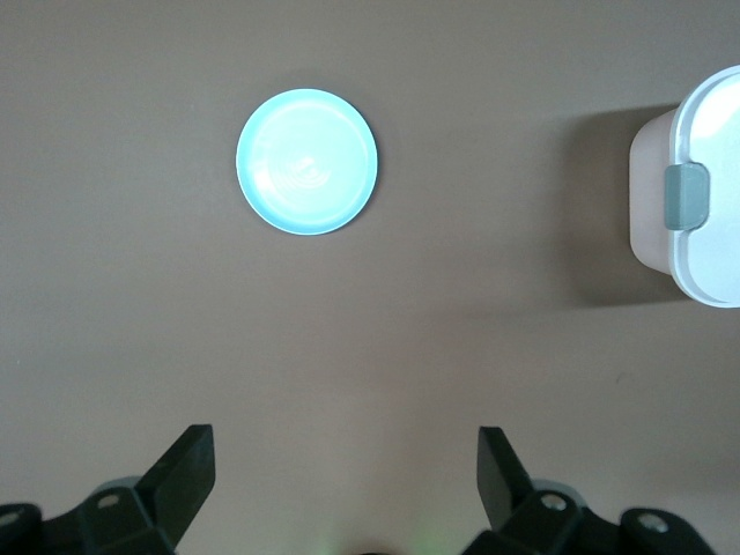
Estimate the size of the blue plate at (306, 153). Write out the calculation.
True size ≈ 18.5 cm
Edge pixels: (306, 89), (306, 234)
Size in pixels = 234 − 89 = 145 px
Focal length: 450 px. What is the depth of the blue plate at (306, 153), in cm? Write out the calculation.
Distance = focal length × true size ÷ size in pixels = 450 × 18.5 ÷ 145 = 57.4 cm
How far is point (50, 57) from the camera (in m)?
0.588
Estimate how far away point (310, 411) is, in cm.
65.9
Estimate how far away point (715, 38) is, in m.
0.556
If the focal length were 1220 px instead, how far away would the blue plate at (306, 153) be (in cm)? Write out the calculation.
Distance = focal length × true size ÷ size in pixels = 1220 × 18.5 ÷ 145 = 155.7 cm
